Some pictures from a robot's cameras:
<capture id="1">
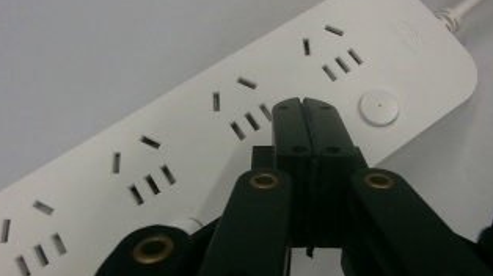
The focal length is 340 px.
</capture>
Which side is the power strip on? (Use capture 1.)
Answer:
right
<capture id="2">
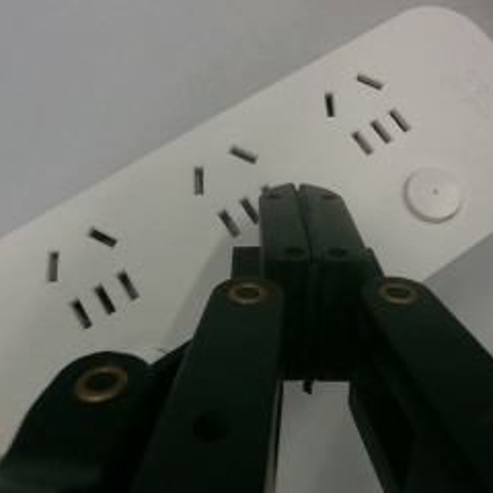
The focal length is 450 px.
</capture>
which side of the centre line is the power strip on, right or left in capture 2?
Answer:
left
